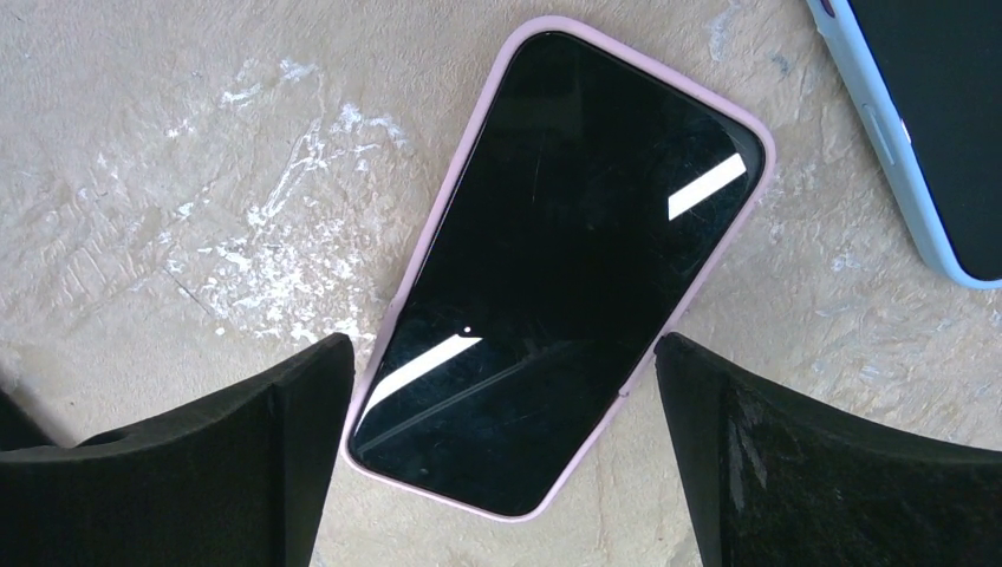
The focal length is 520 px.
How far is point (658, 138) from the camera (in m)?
0.129
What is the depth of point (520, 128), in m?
0.129
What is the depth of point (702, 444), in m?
0.115
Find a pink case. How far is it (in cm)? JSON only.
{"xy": [551, 23], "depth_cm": 12.1}
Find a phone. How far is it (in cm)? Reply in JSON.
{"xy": [610, 168], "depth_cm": 13.2}
